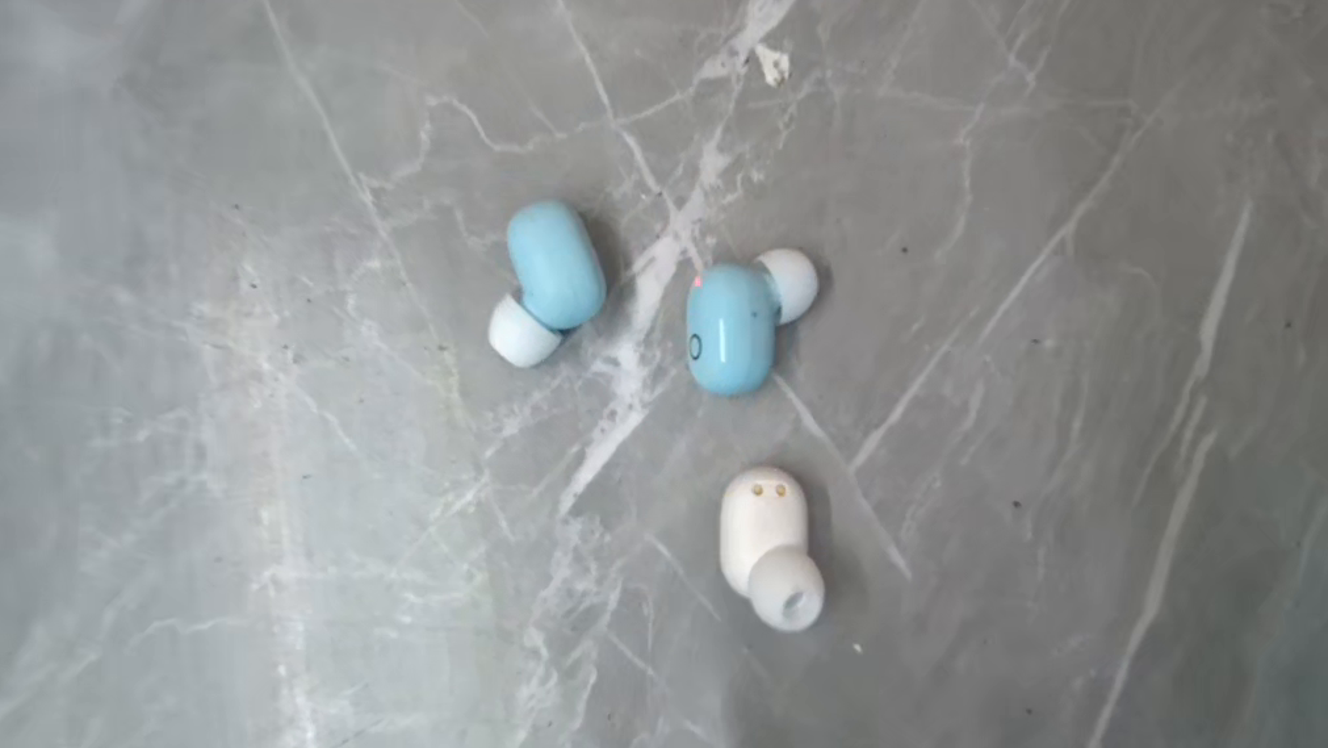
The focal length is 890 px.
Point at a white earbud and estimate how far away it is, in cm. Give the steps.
Location: (767, 563)
Opposite edges: (750, 470), (783, 629)
Span in pixels = √((783 − 750)² + (629 − 470)²) = 162 px
Physical span ≈ 2.5 cm
Depth = focal length × physical span / span in pixels = 890 × 2.5 / 162 = 13.7 cm
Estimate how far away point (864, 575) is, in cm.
16.0
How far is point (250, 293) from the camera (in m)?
0.16
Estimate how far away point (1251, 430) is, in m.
0.16
